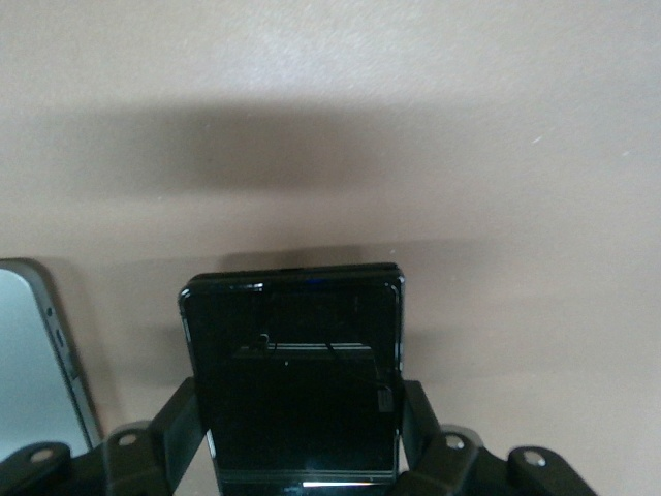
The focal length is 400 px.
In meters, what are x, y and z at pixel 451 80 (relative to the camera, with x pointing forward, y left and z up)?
(0.139, -0.042, 0.059)

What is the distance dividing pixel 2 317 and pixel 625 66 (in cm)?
24.6

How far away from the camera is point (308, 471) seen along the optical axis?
152 mm

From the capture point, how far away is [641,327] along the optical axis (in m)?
0.18

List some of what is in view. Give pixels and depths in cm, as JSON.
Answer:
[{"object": "phone", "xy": [293, 371], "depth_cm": 14.0}]

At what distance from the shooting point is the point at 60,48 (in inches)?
5.11

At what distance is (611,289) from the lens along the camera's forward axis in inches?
6.70

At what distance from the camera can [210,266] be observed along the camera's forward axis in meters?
0.16

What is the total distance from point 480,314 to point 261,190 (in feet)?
0.34

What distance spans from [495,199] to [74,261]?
165mm

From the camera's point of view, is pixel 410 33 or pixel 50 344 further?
pixel 50 344

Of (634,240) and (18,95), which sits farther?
(634,240)

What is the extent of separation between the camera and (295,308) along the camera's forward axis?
0.433ft

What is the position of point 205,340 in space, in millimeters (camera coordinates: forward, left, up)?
(136, 44, -31)

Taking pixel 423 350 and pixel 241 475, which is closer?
pixel 241 475

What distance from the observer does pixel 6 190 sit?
144 mm

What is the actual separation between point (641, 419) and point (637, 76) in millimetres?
161

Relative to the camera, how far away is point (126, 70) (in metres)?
0.13
